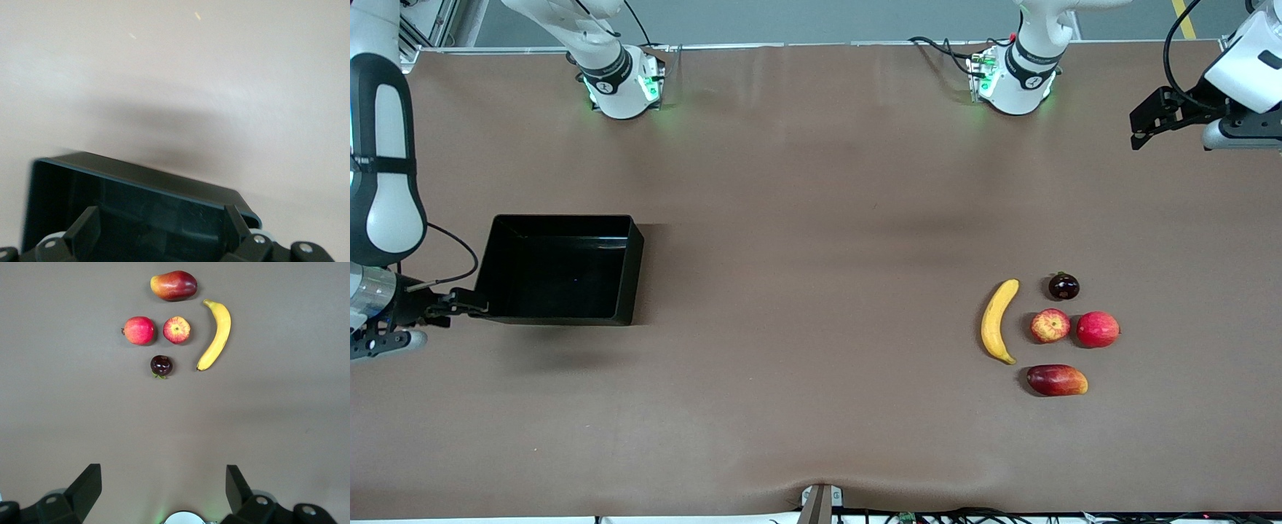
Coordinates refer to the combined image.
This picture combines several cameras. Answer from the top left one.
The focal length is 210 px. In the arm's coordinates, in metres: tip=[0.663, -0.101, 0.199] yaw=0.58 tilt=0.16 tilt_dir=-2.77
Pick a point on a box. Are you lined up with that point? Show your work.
Box: pixel (137, 183)
Where the gripper would land: (187, 156)
Error right in the picture ≈ -0.052 m
Error up in the picture ≈ -0.012 m
Picture right, in the arm's axes = (cos(yaw), sin(yaw)) = (cos(0.58), sin(0.58)) = (0.836, 0.548)
Picture up, in the arm's axes = (-sin(yaw), cos(yaw)) = (-0.548, 0.836)
Move = error right × picture right + error up × picture up = -0.052 × (0.836, 0.548) + (-0.012) × (-0.548, 0.836) = (-0.037, -0.039) m
Target = tip + move = (0.663, -0.101) + (-0.037, -0.039) = (0.626, -0.140) m
Length of the move = √((-0.037)² + (-0.039)²) = 0.054 m
Lined up (within 0.02 m)? 0.054 ≥ 0.02, so no
